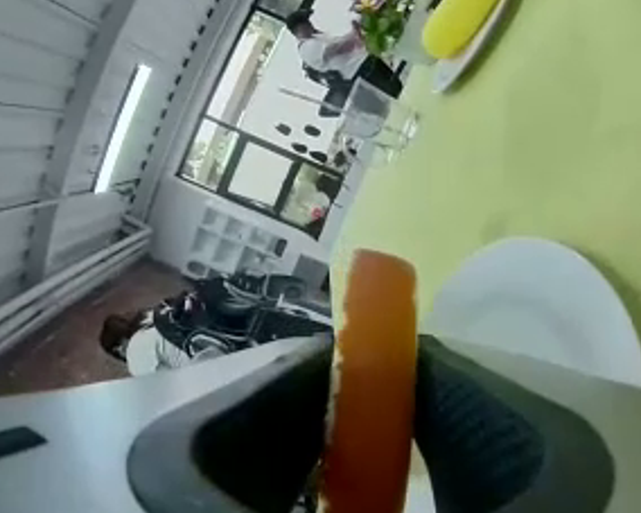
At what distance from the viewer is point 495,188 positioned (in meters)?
0.205

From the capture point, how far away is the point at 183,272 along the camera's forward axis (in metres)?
4.645

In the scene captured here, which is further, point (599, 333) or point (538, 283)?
point (538, 283)

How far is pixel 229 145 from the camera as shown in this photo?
418.2 centimetres

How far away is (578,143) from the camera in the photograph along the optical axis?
0.134 m

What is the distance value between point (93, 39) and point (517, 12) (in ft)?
10.250

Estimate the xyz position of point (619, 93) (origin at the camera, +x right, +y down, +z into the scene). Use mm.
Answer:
(138, -68, 109)

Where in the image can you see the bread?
[366, 369]

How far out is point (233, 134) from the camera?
413.1 cm

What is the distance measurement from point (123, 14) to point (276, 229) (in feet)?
9.770

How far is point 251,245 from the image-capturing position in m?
4.504

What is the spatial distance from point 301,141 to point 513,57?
427.1cm

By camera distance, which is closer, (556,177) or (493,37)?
(556,177)

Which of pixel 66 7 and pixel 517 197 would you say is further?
pixel 66 7

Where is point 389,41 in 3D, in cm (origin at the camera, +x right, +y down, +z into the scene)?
(9.4, -30.4, 41.6)

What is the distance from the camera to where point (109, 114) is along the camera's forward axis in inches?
115.50

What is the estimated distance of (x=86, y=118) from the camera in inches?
93.69

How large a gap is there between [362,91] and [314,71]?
2675 mm
